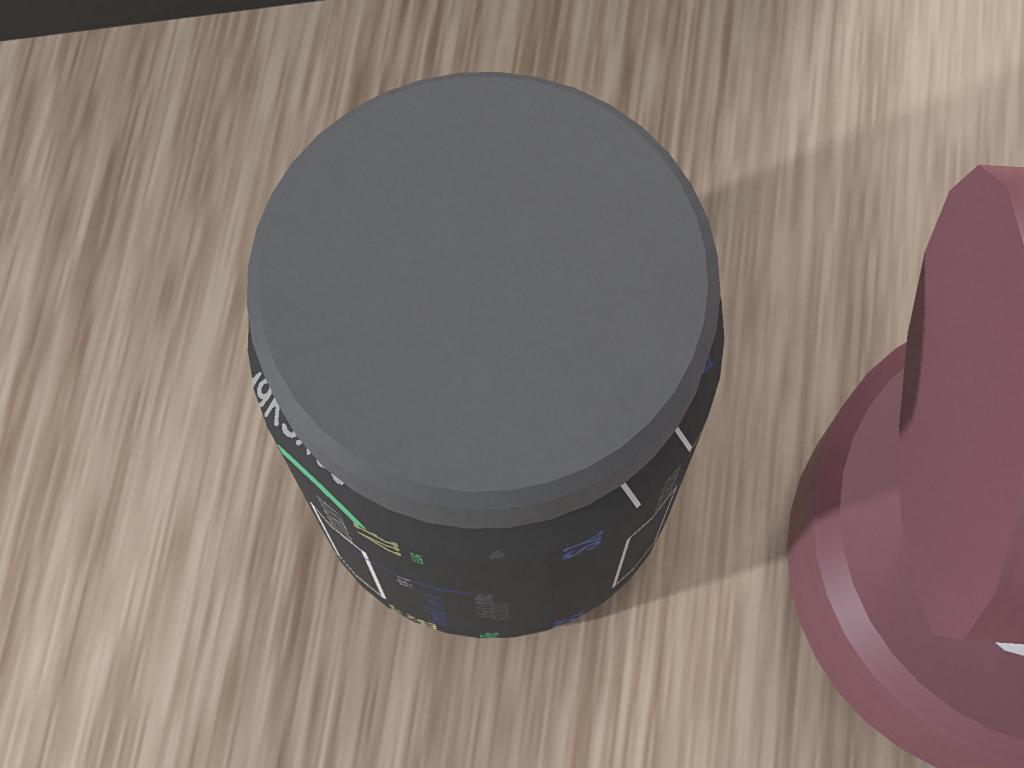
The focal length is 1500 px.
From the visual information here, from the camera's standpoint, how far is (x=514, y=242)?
21.2 centimetres

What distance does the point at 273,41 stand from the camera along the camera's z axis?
1.096 ft

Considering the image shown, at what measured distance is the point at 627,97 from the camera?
32.9cm

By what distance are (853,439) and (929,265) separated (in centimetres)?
5.1

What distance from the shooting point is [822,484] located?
268mm

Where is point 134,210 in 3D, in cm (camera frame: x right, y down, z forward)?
(-8.1, -3.7, 32.1)

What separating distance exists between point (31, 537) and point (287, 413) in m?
0.116

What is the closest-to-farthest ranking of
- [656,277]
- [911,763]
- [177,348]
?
[656,277] → [911,763] → [177,348]

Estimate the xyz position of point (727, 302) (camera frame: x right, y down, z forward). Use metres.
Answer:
(0.045, -0.017, 0.314)

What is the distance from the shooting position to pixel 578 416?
0.668ft

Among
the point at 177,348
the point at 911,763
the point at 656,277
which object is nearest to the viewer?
the point at 656,277

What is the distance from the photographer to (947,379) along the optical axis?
0.211m

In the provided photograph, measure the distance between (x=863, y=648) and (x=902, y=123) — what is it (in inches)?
4.96

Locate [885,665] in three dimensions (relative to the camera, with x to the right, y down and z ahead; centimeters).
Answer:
(6.4, 4.8, 25.6)

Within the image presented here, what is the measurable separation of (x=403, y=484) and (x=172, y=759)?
0.112m

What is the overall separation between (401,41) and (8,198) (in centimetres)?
9.2

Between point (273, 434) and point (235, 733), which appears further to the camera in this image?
point (235, 733)

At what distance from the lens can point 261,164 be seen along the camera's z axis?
32.4cm

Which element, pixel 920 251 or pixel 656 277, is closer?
pixel 656 277

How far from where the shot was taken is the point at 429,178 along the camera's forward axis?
0.215 m

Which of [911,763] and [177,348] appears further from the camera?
[177,348]

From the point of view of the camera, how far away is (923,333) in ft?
0.741
